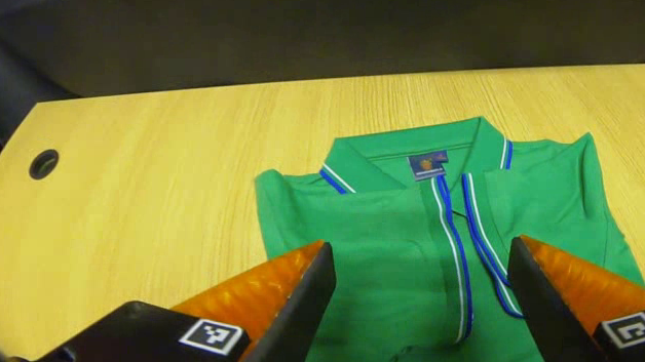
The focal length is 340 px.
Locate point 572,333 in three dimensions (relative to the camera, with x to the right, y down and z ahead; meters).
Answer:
(0.063, 0.056, 0.065)

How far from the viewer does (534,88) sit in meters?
0.318

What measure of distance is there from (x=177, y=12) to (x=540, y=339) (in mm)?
433

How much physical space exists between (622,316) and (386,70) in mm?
372

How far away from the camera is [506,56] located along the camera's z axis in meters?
0.331

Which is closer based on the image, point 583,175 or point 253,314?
point 253,314

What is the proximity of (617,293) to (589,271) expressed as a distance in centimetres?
2.0

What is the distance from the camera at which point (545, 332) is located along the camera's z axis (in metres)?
0.083

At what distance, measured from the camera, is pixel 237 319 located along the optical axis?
92 mm

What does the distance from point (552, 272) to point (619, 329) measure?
4.8 centimetres

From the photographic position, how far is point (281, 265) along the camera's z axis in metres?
0.131

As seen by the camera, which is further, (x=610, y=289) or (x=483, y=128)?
(x=483, y=128)

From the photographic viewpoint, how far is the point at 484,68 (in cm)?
35.1

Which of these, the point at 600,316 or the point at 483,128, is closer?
the point at 600,316

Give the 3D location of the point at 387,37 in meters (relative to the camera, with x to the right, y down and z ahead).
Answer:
(0.066, -0.180, 0.327)

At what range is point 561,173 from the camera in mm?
244

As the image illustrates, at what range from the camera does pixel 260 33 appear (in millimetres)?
333

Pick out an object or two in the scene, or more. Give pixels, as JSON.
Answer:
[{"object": "wooden table", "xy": [134, 177]}]
